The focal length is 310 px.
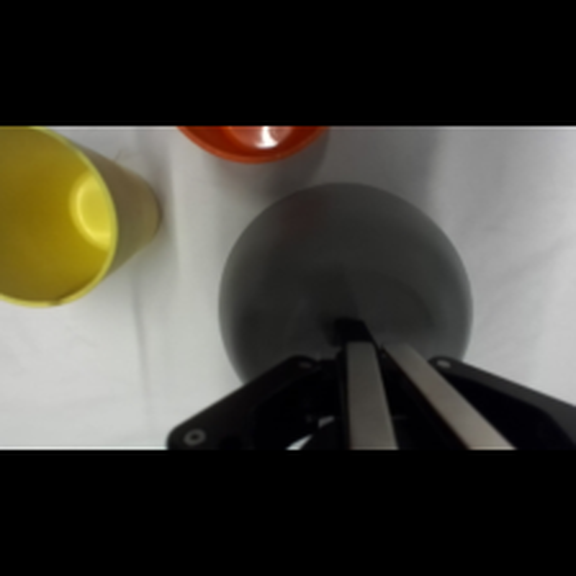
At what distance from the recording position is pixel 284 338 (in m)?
0.155

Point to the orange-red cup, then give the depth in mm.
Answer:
[253,140], 197 mm

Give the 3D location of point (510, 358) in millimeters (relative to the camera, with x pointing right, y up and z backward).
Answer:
(177, -54, -249)

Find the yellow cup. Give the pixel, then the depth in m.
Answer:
(57,212), 0.196 m

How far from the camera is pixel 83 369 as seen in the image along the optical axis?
240mm

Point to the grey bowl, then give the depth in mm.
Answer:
(345, 286), 151 mm

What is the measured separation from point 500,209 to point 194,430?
0.239 meters

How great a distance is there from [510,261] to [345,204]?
0.463 feet

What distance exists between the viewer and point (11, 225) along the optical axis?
0.548 ft

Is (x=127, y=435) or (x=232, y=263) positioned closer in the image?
(x=232, y=263)

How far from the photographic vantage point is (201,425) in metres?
0.083

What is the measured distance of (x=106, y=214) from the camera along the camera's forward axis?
0.679 feet

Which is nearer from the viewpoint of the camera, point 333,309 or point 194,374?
point 333,309

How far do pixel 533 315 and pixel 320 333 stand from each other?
19.5cm

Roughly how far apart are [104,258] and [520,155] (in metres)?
0.286

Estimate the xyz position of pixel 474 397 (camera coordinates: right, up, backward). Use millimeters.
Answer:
(58, -33, -98)

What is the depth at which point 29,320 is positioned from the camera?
0.228 meters

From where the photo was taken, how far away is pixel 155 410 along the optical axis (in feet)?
0.824

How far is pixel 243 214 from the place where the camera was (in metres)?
0.212

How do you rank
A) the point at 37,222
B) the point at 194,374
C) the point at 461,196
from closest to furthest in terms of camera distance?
1. the point at 37,222
2. the point at 461,196
3. the point at 194,374
